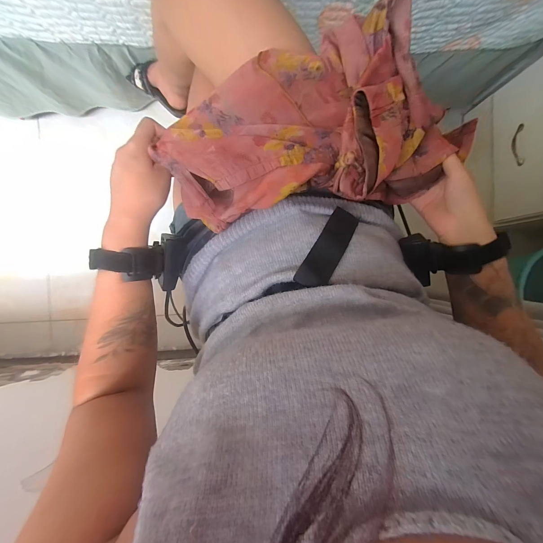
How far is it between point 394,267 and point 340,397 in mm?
184

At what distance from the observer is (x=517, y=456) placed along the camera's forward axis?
0.399ft

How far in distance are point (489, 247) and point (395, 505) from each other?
0.991ft

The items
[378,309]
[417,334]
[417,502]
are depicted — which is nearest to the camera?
[417,502]

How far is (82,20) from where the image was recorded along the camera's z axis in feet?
1.83

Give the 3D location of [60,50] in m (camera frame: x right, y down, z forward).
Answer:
(-0.523, -0.548, 0.633)

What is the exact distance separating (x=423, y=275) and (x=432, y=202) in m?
0.10

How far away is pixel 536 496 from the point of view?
0.11 meters

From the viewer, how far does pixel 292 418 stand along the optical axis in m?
0.14

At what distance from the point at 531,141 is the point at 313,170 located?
83.8 centimetres

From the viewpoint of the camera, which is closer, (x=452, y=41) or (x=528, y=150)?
(x=452, y=41)

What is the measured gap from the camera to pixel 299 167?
0.878 feet

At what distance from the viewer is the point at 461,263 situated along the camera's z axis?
313 mm

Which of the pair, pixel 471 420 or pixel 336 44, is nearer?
pixel 471 420

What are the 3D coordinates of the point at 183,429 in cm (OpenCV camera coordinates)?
(-5.5, 9.8, 15.9)

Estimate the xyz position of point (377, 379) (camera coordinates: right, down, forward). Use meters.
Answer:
(0.064, 0.066, 0.156)

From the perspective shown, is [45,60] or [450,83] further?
[450,83]

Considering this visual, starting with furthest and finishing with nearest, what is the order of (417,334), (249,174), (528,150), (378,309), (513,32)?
1. (528,150)
2. (513,32)
3. (249,174)
4. (378,309)
5. (417,334)

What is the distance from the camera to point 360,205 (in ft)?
1.05

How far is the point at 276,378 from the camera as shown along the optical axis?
0.16 m

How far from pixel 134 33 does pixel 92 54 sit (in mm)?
142

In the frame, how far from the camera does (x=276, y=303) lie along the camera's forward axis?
9.55 inches

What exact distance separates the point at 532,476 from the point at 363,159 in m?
0.27
